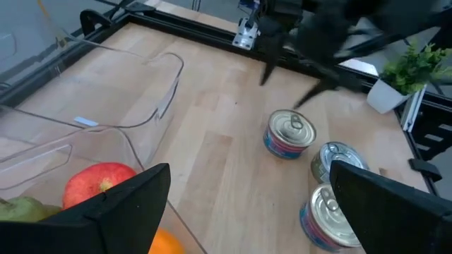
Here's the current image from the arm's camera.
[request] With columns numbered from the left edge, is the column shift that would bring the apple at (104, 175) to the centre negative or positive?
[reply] Positive
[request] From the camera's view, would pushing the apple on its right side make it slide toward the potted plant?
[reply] No
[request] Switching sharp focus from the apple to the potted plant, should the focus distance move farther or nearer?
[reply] Farther
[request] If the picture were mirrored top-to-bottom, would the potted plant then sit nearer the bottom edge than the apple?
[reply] Yes
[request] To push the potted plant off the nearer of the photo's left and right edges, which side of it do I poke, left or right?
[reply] Left
